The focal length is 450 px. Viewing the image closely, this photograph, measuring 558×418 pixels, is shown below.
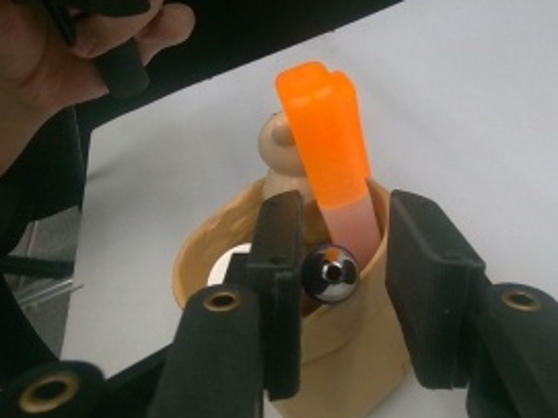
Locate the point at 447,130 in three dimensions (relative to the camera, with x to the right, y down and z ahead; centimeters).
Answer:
(10.7, -5.0, 27.7)

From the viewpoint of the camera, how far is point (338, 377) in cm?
14.4

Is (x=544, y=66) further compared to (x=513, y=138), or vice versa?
(x=544, y=66)

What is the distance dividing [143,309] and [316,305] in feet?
0.520

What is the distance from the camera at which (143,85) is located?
0.862ft

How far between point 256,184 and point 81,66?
0.151 metres

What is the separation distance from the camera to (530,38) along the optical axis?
1.052ft

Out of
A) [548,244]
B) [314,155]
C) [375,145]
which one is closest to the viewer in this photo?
[314,155]

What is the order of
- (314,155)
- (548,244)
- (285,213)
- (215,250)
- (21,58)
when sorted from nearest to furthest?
(285,213) → (314,155) → (215,250) → (548,244) → (21,58)

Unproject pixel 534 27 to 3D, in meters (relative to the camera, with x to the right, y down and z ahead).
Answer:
(0.196, -0.139, 0.329)

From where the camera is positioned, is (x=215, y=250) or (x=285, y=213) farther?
(x=215, y=250)

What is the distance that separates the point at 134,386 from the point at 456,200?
20.9 centimetres

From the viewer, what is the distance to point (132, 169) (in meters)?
0.354

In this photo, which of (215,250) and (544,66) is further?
(544,66)

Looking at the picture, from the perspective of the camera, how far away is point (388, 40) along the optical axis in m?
0.383

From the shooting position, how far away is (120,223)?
0.312m

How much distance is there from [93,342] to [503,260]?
21.3 cm

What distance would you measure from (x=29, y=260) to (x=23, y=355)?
3.143 ft

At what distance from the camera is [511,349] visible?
0.194 ft

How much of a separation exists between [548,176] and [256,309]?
21.9 cm

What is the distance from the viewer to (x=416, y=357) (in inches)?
3.27

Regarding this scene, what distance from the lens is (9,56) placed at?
0.228m

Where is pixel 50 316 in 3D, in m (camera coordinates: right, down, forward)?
(-0.625, 0.293, 1.259)
